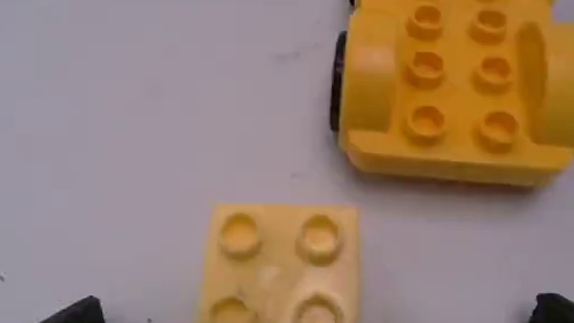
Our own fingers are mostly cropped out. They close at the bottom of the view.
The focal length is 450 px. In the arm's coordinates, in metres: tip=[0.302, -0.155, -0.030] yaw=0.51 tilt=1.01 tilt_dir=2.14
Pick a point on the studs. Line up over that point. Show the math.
Studs: at (319, 322)
Where the gripper would land: (320, 320)
Offset right in the image ≈ 0.001 m
Offset up in the image ≈ -0.004 m
Image right, in the arm's axes = (cos(yaw), sin(yaw)) = (cos(0.51), sin(0.51)) = (0.873, 0.488)
Image up, in the arm's axes = (-sin(yaw), cos(yaw)) = (-0.488, 0.873)
Move = offset right × image right + offset up × image up = 0.001 × (0.873, 0.488) + (-0.004) × (-0.488, 0.873) = (0.003, -0.003) m
Target = tip + move = (0.302, -0.155) + (0.003, -0.003) = (0.305, -0.158) m
Distance to move = √(0.003² + (-0.003)²) = 0.004 m
Lined up before the move (within 0.02 m)? 0.004 < 0.02, so yes
